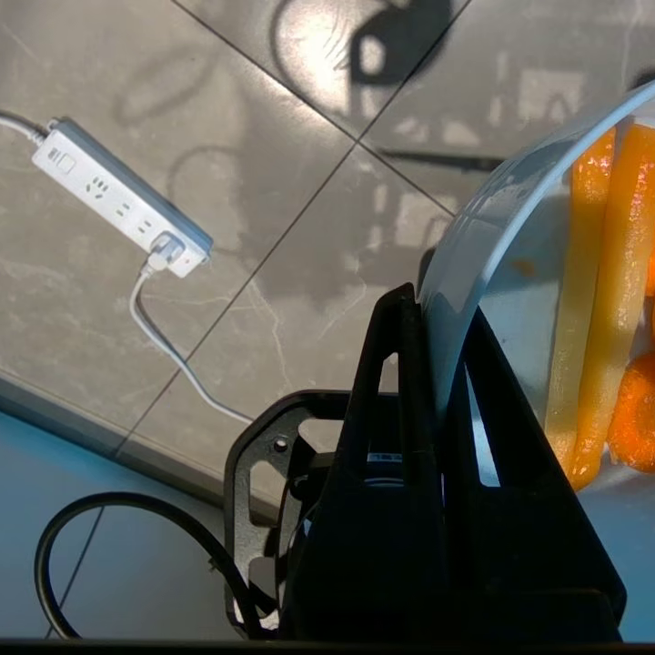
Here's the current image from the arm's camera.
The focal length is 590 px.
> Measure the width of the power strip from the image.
Around 6.1 centimetres.
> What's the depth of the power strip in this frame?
Around 64.4 centimetres.
